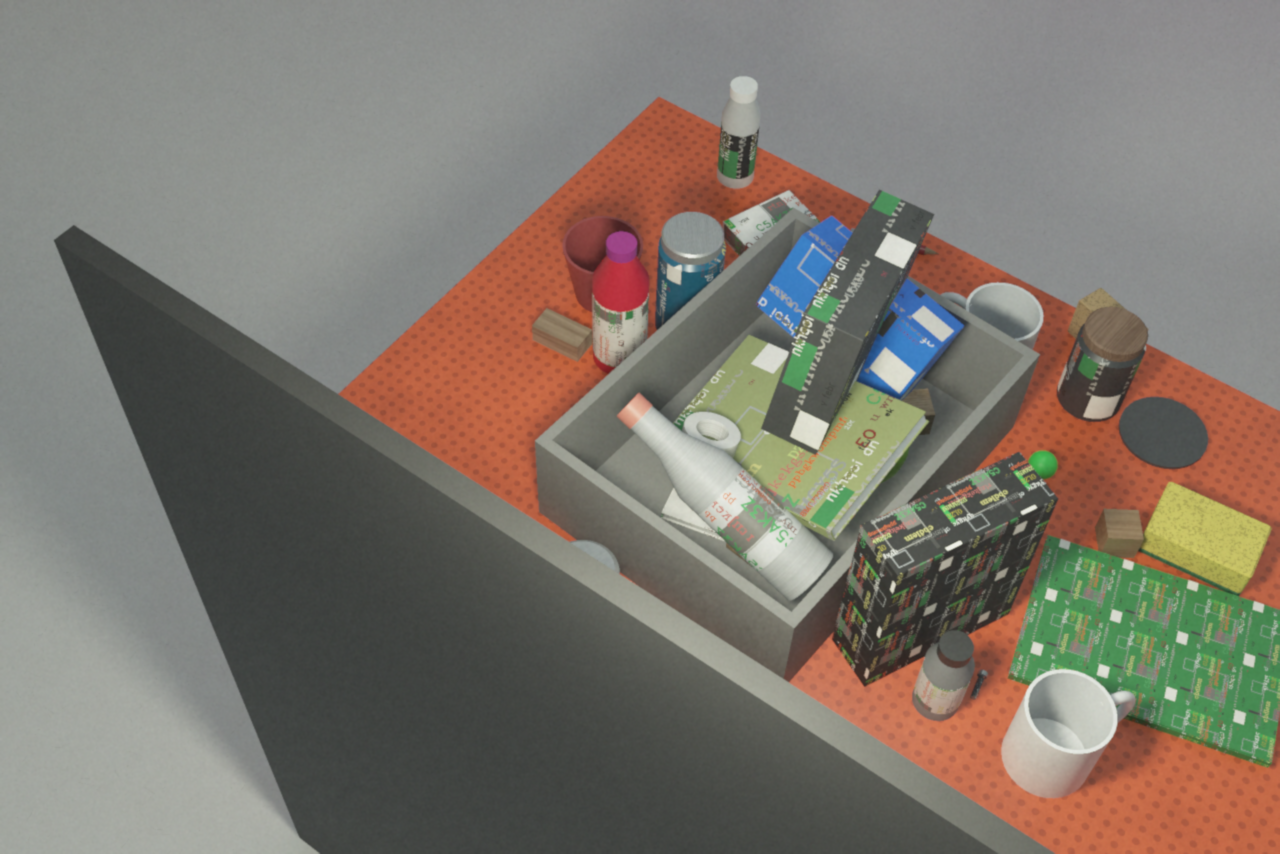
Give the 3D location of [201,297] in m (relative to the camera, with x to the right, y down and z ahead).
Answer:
(-0.770, -0.227, 2.712)

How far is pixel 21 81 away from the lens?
9.946 feet

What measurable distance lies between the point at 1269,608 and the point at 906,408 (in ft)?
1.310

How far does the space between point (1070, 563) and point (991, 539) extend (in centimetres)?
22.8

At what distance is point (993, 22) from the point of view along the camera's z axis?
126.10 inches

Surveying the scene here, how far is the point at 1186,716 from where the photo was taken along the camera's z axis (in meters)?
1.399

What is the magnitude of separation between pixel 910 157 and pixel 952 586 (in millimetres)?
1766

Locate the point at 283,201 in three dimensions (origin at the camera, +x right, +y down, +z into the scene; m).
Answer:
(-0.659, -0.417, 2.854)

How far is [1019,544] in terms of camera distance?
4.407 ft

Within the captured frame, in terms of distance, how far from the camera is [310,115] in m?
2.992

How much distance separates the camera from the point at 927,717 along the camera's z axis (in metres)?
1.401

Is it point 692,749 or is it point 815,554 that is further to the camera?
point 815,554

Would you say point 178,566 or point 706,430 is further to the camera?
point 178,566

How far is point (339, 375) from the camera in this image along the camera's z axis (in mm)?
2616

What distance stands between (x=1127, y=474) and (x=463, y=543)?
0.790 m

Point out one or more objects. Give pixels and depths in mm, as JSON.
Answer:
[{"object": "box", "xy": [845, 321], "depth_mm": 1335}, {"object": "mug", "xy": [1065, 724], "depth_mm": 1395}]

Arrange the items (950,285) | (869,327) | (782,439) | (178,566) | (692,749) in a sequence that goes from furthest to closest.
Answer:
(178,566), (950,285), (782,439), (869,327), (692,749)

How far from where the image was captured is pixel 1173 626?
57.24 inches
